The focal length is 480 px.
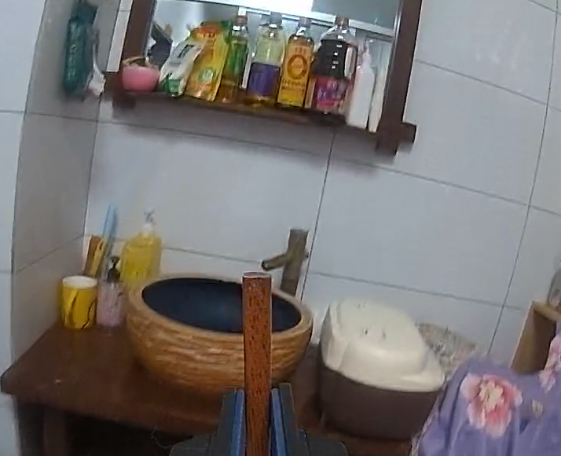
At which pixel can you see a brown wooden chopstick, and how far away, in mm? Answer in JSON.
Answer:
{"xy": [257, 347], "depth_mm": 114}

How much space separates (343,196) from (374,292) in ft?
0.887

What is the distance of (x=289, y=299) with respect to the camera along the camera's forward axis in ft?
3.561

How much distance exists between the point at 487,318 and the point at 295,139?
0.748 meters

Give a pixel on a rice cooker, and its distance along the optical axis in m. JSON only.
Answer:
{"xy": [375, 355], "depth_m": 0.772}

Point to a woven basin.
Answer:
(218, 332)

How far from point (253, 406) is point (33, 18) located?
0.862m

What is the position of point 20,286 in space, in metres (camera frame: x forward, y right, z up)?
(0.841, -0.507, -0.106)

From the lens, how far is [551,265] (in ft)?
4.202

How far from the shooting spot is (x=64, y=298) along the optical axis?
1.036 m

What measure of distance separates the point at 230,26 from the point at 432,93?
53.7 cm

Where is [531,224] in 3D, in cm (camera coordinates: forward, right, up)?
(125.7, 72.2, 2.4)

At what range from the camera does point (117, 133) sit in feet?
3.806

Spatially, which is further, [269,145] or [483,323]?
[483,323]

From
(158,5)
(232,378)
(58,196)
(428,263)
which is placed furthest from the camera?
(428,263)

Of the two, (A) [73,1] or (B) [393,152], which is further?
(B) [393,152]

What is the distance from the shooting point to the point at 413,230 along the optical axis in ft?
4.076

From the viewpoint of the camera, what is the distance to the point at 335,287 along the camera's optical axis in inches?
49.44

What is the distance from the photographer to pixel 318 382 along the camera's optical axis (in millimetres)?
849

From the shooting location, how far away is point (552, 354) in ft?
3.498
